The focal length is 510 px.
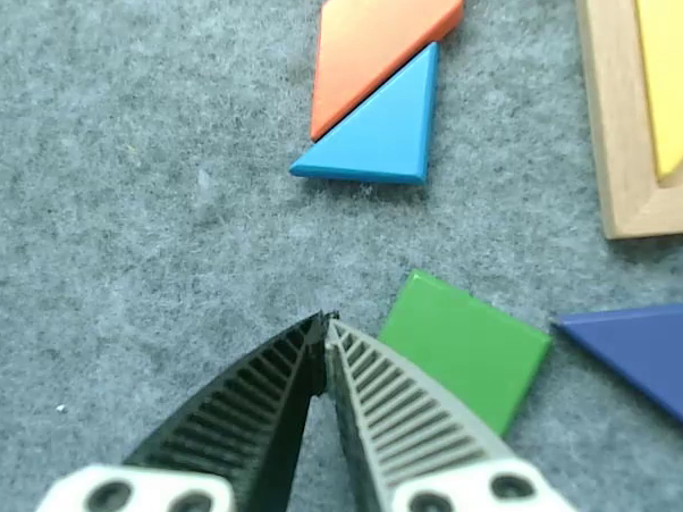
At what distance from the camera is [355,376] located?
10.6 cm

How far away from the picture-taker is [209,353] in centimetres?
13.9

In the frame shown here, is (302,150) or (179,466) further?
(302,150)

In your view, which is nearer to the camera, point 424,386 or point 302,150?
point 424,386

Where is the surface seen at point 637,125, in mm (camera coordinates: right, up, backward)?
(66, 29, -114)

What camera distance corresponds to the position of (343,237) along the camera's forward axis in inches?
5.29

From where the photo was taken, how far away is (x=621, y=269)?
0.12 m

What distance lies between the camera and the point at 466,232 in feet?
0.42

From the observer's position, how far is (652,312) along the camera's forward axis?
11.3 cm

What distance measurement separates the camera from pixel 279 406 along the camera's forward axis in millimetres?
96

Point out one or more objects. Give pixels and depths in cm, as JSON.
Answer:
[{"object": "green square", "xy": [466, 349], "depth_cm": 11.9}, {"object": "orange parallelogram", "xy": [381, 43], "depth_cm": 12.6}, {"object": "light-blue triangle", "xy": [381, 134], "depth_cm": 12.5}]

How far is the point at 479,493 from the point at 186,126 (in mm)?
117

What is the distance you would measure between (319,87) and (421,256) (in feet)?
0.16

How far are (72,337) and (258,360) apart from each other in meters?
0.07

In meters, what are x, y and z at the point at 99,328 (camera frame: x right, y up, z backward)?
(-0.068, -0.020, -0.145)

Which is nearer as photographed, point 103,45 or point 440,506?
point 440,506

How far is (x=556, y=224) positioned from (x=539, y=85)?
1.36 inches

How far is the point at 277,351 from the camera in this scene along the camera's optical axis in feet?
0.37
